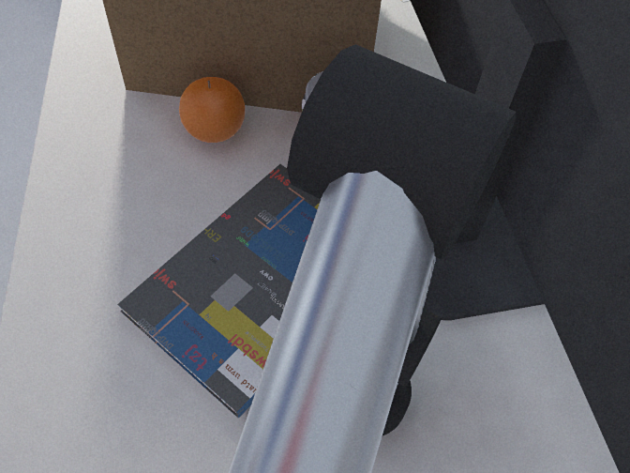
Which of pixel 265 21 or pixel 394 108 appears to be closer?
pixel 394 108

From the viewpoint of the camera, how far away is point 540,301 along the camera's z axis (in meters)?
0.691

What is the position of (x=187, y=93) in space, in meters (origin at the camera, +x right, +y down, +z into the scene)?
(-0.144, -0.161, 0.758)

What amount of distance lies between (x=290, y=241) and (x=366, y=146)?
0.487 meters

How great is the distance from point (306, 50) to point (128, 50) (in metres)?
0.211

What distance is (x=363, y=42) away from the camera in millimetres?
731

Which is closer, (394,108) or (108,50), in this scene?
(394,108)

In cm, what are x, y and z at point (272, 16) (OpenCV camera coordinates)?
(-4.5, -23.4, 71.8)

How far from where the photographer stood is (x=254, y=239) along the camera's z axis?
70.9 cm

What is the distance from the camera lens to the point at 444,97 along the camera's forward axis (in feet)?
0.746

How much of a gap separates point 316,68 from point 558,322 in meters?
0.384

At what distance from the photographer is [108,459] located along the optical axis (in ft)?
1.950

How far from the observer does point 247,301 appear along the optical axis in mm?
669

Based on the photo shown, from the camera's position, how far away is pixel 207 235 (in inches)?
27.94

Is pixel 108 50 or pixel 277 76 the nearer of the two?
pixel 277 76

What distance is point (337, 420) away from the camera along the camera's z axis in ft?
0.677

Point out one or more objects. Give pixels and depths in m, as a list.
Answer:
- book [229,290]: 0.675 m
- monitor [597,201]: 0.497 m

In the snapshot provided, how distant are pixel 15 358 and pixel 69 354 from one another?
51mm
